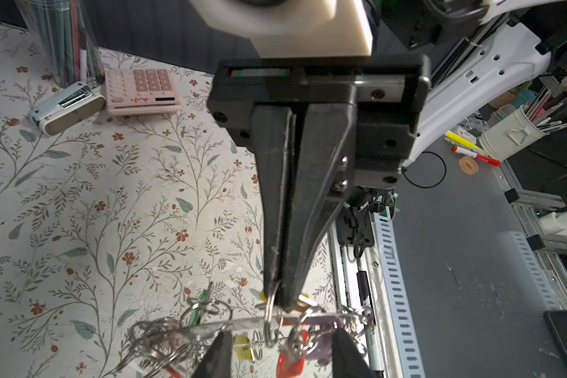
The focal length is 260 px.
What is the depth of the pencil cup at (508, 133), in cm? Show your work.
Actual size ≈ 8.8 cm
Edge pixels: (500, 121), (519, 150)
Size in pixels = √((519 − 500)² + (150 − 121)²) = 35 px
Distance = focal length × actual size ÷ size in pixels = 260 × 8.8 ÷ 35 = 65.4 cm
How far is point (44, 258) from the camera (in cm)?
34.7
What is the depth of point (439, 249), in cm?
53.6
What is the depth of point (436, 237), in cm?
54.9
